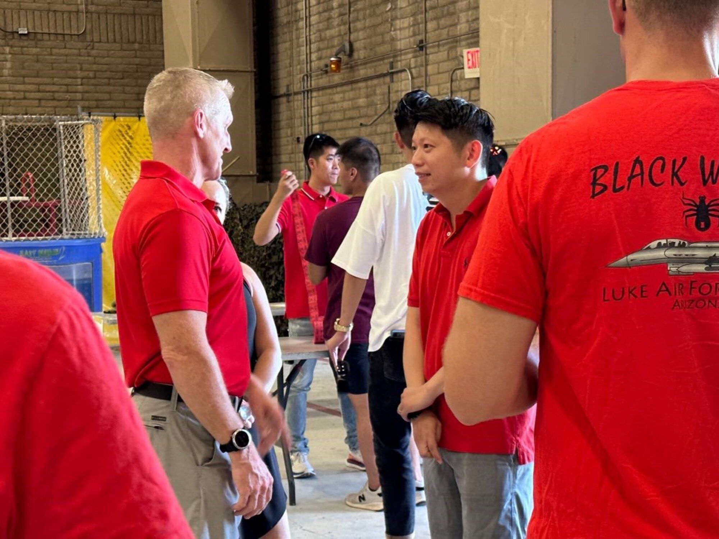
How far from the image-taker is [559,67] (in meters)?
5.48

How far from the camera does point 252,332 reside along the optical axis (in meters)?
2.32

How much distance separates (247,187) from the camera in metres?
11.8

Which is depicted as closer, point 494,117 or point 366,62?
point 494,117

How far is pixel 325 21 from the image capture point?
1031 cm

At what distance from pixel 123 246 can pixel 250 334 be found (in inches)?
17.4

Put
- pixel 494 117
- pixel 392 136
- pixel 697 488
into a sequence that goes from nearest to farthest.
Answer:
pixel 697 488
pixel 494 117
pixel 392 136

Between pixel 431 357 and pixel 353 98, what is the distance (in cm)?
780

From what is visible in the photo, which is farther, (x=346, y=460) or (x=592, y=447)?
(x=346, y=460)

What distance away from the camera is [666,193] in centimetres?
116

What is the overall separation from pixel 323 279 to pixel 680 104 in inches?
136

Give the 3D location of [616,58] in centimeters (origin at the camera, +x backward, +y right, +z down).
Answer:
(-528, 158, -130)

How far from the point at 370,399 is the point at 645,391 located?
2351 mm

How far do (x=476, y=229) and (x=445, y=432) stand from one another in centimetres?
55

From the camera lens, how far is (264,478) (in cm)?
207

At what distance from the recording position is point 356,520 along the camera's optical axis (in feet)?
14.3

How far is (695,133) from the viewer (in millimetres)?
1171

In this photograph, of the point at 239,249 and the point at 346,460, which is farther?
the point at 239,249

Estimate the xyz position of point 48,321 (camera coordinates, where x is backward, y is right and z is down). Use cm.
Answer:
(-64, -23, 4)

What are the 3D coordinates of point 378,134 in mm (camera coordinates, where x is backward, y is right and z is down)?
(-9328, 206, -1470)

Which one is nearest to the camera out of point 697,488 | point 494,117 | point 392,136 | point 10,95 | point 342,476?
point 697,488

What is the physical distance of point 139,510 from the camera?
0.68 metres

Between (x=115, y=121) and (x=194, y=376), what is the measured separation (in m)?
8.94
